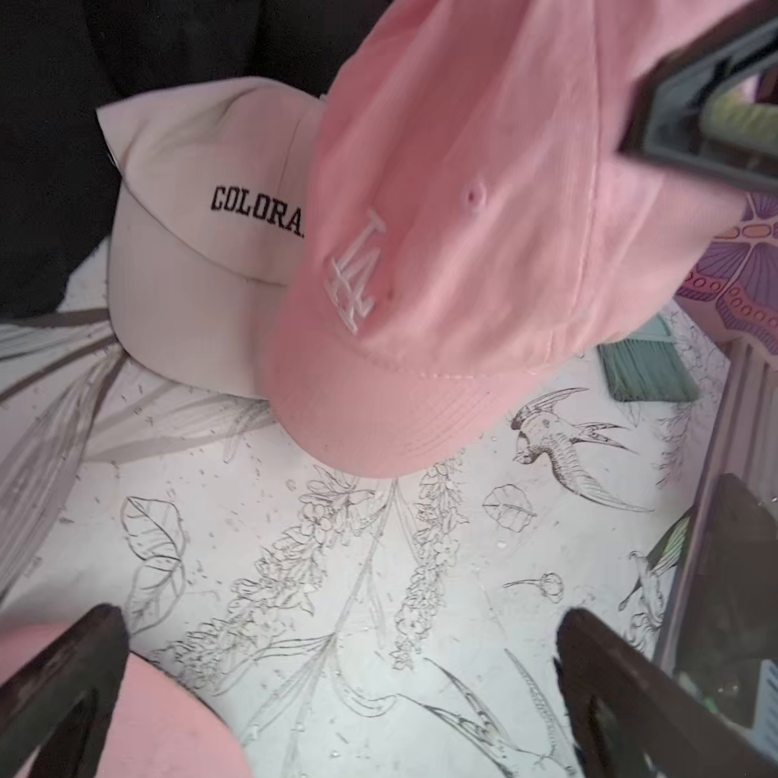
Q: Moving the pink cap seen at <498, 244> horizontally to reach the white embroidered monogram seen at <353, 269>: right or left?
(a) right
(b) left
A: b
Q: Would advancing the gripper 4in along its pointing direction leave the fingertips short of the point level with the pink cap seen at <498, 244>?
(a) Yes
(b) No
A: b
